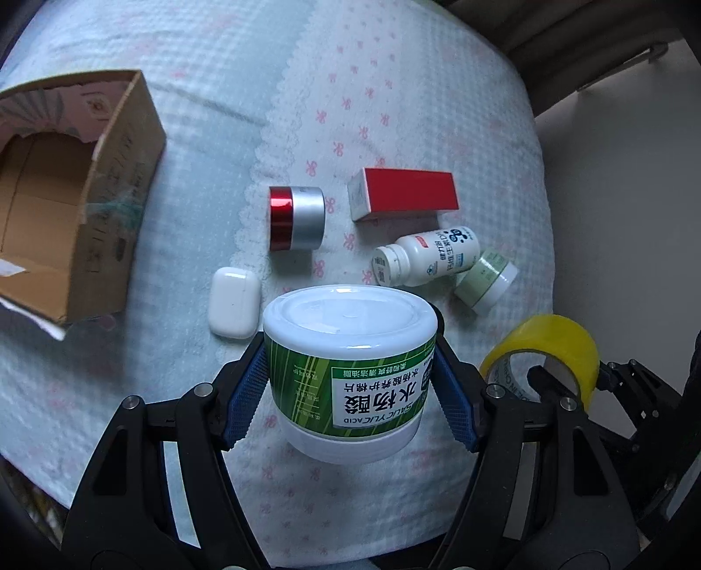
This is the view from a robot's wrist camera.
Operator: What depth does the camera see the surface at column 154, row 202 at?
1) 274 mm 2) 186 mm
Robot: 2)
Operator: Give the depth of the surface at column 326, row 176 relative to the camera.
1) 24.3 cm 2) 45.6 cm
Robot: 1)
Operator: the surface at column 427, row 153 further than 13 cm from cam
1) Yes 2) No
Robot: 1)
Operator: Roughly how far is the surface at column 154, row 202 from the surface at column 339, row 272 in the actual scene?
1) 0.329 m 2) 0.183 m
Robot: 2)
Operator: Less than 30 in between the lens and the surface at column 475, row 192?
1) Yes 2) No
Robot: 1)
